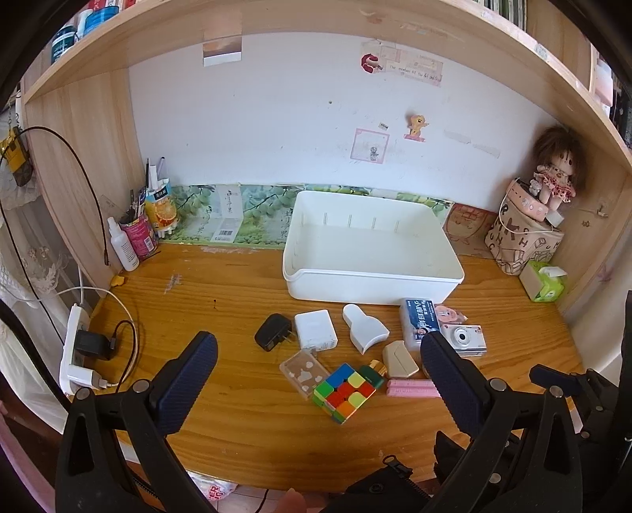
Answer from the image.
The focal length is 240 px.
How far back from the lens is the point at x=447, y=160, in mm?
Approximately 460 mm.

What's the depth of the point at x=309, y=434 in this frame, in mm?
It's about 262 mm away.

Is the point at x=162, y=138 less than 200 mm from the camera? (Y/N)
N.

